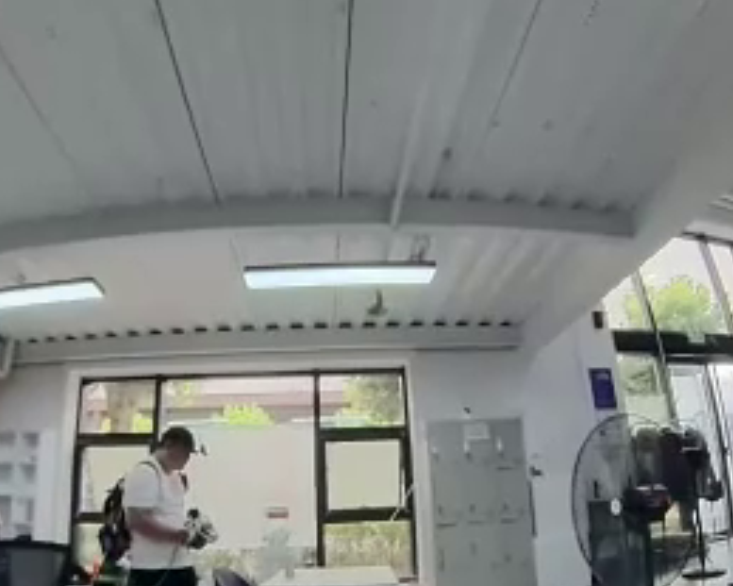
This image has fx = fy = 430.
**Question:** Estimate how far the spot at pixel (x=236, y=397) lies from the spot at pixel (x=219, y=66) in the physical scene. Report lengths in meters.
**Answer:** Approximately 3.953 m.

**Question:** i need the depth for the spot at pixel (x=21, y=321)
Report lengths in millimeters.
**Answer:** About 4145 mm from the camera.

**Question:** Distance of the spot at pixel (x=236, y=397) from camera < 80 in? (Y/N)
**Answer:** N

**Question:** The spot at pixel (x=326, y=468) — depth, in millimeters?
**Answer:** That's 4833 mm.

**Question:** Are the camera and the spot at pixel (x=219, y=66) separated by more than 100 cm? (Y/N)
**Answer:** Y

